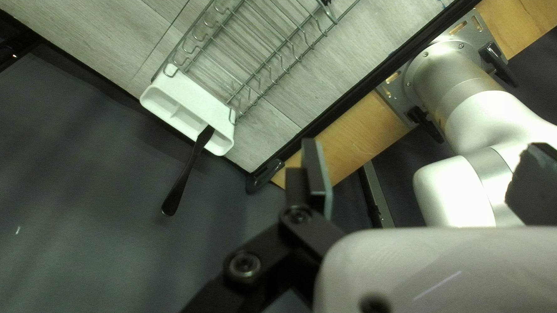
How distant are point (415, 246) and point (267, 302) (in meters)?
0.050

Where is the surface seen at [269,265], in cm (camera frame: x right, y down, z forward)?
(-0.3, 3.1, 9.6)

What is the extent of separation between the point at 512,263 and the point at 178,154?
0.631 meters

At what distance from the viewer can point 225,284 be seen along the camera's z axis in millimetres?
93

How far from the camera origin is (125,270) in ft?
1.487

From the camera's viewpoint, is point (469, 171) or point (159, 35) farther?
point (159, 35)

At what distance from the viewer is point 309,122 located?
648 millimetres

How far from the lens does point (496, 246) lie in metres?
0.076

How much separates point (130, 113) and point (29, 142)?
7.38 inches

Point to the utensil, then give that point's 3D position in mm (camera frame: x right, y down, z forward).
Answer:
(183, 173), at (-139, 26, 499)

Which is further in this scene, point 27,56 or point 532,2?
point 27,56

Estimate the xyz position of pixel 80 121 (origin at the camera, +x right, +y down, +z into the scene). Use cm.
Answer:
(-33.4, -5.9, 57.1)

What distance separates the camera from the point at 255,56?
569 mm

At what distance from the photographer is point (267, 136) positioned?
0.671 meters

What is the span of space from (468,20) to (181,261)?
57.5 cm

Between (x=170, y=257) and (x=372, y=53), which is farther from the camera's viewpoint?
(x=372, y=53)

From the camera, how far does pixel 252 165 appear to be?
71.7 centimetres

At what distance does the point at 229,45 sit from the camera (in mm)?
556
